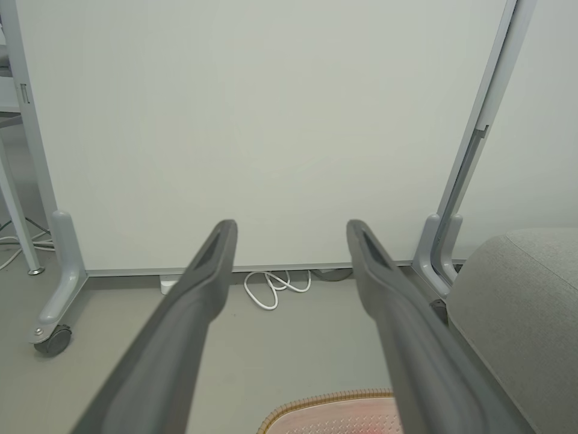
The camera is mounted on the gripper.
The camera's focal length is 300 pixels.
Does the spot at pixel (513, 279) fall at a range of less than 69 centimetres from the camera?
Yes.
Work out how far the spot at pixel (412, 160) is from the camera's viewpoint.
74.7 centimetres.
the camera and the spot at pixel (180, 72) more than 30 centimetres apart?
Yes.
Which would the camera see as farther away: the spot at pixel (169, 80) or the spot at pixel (531, 77)?
The spot at pixel (531, 77).
I'd like the distance from the camera to the spot at pixel (82, 105).
58.1 centimetres.
Length of the straight line joining the spot at pixel (412, 160) and the spot at pixel (513, 279)?
36.6 centimetres.
